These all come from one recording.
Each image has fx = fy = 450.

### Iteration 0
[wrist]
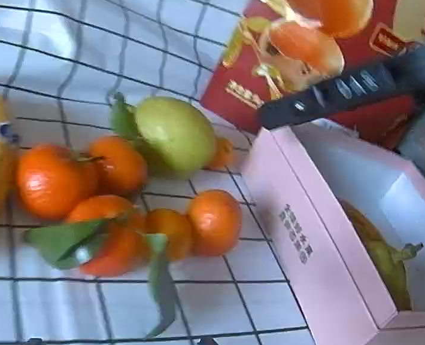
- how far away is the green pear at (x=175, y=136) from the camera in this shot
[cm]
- 31.7 centimeters

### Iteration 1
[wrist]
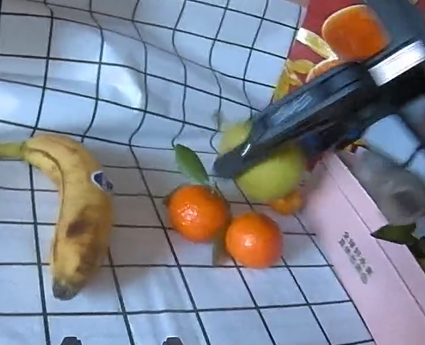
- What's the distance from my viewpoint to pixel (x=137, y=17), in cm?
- 44.5 centimeters
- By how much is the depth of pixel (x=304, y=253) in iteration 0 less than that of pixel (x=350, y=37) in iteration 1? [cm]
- 13.2 centimeters
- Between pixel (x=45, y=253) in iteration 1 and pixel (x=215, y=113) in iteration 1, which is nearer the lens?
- pixel (x=45, y=253) in iteration 1

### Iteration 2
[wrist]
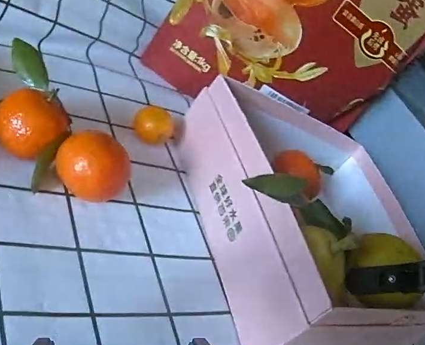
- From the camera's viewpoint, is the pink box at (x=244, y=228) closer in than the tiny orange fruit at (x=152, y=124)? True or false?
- true
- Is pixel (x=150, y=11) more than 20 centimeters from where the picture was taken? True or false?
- true
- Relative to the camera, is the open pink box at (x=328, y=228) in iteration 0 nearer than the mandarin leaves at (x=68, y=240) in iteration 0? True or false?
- false
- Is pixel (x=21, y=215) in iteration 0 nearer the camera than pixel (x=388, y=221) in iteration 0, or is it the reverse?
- pixel (x=21, y=215) in iteration 0
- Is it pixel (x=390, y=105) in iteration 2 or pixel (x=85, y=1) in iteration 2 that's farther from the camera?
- pixel (x=390, y=105) in iteration 2
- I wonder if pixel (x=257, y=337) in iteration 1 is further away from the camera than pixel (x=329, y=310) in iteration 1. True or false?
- false
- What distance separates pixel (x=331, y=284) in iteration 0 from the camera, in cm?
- 27.9 centimeters
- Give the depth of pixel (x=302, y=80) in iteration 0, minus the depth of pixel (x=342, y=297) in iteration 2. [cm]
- 17.5 centimeters
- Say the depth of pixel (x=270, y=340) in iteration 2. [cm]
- 23.6 centimeters
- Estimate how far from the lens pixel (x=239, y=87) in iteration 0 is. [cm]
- 45.4 centimeters
